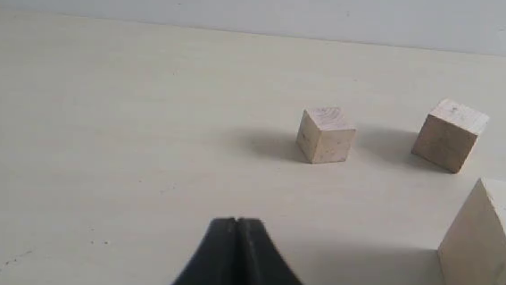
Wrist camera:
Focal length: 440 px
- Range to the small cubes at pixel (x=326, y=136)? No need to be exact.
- 41 centimeters
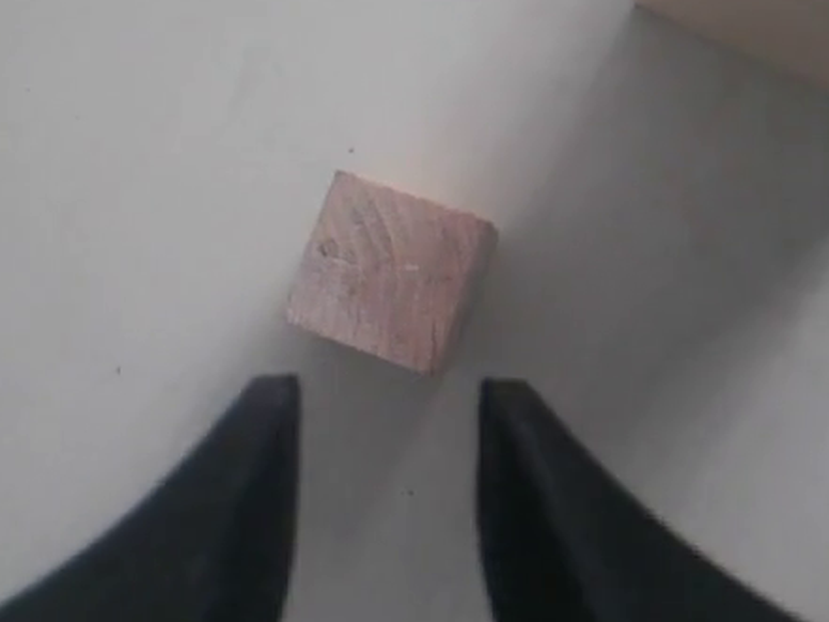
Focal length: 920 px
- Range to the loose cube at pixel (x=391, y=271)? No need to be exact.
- 21 centimeters
